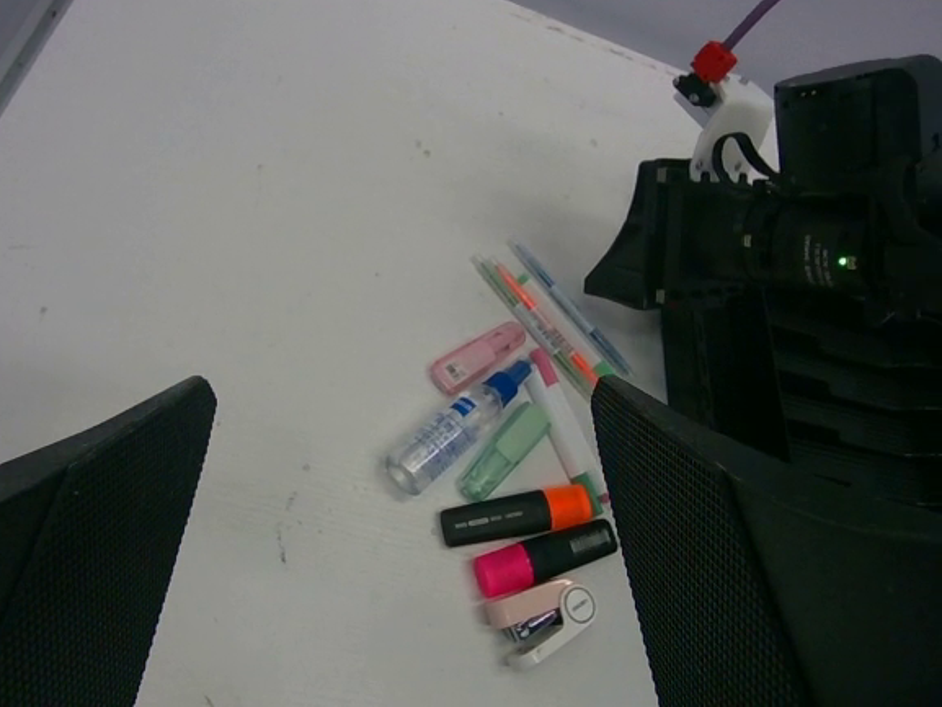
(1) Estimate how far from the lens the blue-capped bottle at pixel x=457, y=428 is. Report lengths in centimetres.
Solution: 41.6 centimetres
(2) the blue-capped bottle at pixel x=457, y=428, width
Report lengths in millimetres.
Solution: 32 millimetres
